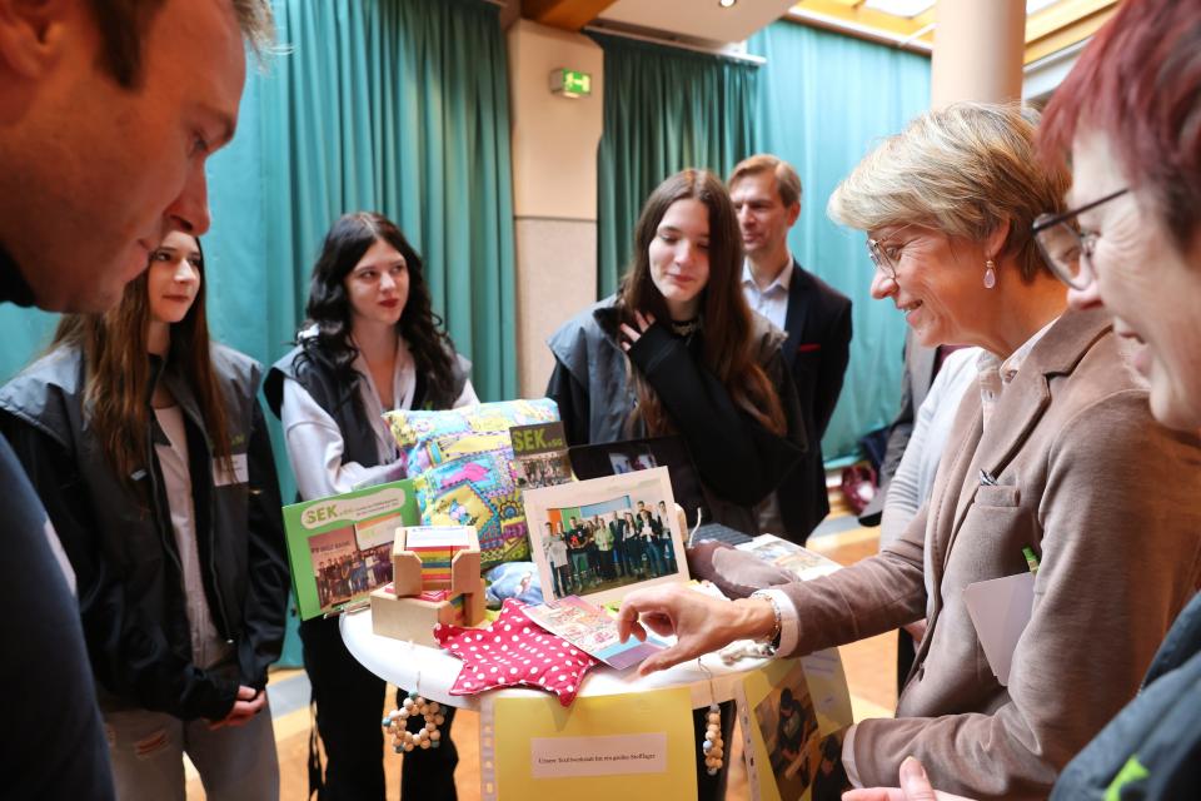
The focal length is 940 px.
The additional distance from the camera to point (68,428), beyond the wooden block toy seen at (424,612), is 1.0ft.
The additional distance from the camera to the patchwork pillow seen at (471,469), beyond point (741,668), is 1.3ft.
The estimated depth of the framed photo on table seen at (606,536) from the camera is 5.9ft.
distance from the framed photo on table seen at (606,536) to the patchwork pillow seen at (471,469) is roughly 1.2ft
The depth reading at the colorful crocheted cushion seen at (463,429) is 6.7ft.
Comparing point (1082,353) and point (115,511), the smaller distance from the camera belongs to point (1082,353).
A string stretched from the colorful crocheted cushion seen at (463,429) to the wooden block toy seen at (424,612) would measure 1.6ft.
